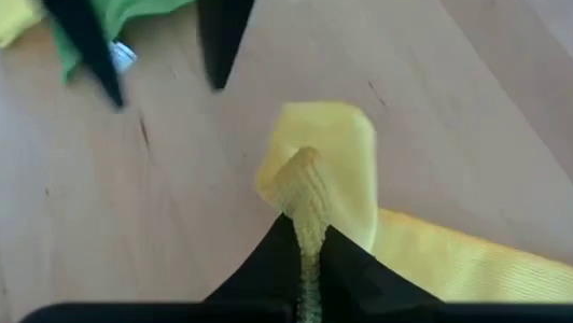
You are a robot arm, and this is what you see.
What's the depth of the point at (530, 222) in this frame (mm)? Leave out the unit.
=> 218
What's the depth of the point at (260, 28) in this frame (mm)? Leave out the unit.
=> 274
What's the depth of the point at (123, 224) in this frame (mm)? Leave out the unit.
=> 246
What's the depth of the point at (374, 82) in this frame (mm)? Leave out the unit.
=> 253
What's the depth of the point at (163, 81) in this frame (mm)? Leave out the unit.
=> 272
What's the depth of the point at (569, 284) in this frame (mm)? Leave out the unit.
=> 203
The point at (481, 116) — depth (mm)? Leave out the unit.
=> 238
